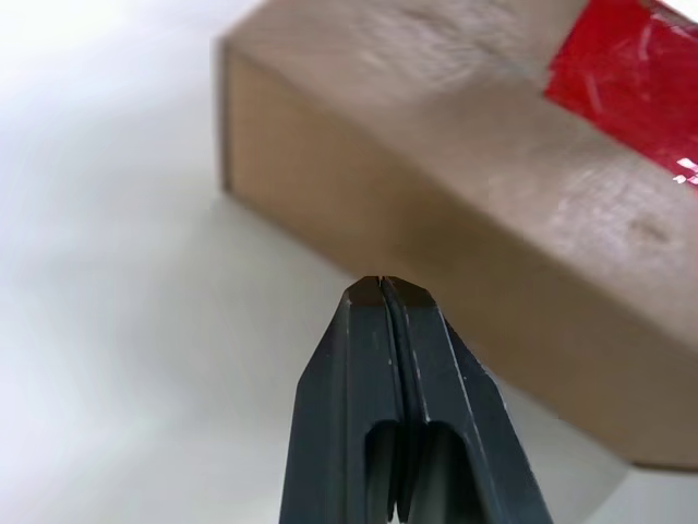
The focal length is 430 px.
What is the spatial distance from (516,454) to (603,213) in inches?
2.11

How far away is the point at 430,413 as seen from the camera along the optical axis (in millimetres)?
57

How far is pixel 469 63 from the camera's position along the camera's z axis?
0.090m

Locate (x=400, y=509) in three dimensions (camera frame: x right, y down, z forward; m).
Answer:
(0.008, 0.037, 0.065)

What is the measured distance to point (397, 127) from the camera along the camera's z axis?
3.13 inches

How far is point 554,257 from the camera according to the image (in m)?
0.079

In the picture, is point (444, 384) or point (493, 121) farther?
point (493, 121)

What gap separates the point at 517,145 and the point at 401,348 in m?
0.049

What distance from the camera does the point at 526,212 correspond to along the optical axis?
0.080 metres

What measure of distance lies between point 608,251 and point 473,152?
3.2 centimetres

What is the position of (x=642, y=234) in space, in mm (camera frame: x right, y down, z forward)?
(58, -6, 84)

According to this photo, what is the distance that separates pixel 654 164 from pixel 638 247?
2.3 cm

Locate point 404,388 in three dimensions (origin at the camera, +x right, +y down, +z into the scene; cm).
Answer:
(0.8, 1.8, 6.2)

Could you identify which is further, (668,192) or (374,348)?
(668,192)

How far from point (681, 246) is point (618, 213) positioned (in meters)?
0.014

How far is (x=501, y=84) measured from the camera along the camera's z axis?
91 millimetres

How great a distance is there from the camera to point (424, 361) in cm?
6.4

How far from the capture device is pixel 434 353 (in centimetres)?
6.5

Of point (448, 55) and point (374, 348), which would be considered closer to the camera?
point (374, 348)

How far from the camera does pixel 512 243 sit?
81mm

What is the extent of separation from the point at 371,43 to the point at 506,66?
3.1 centimetres
